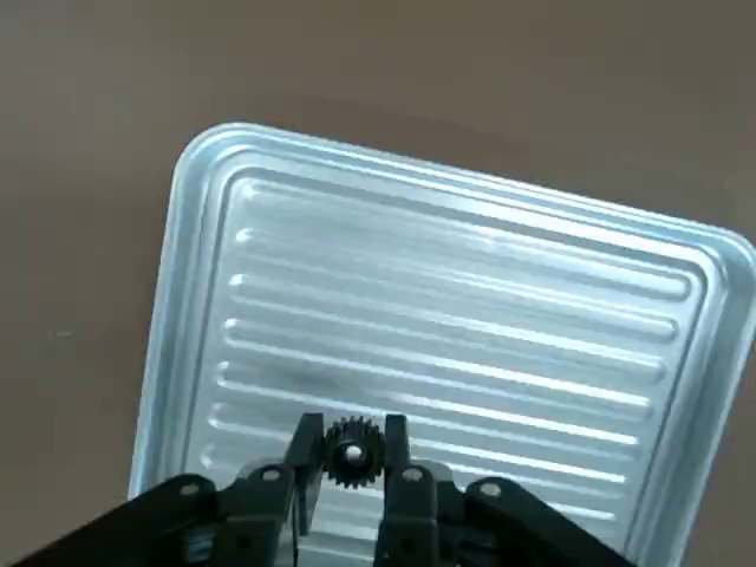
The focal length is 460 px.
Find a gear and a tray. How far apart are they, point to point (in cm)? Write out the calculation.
Gear: pixel (356, 443), depth ≈ 14.8 cm
Tray: pixel (558, 337), depth ≈ 21.1 cm
Gap across the image ≈ 9.4 cm
Depth gap = 21.1 − 14.8 = 6.3 cm
Distance = √(gap across the image² + depth gap²) = √(9.4² + 6.3²) = 11.3 cm
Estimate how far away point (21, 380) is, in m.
0.209
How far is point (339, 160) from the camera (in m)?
0.191
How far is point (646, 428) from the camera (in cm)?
21.9
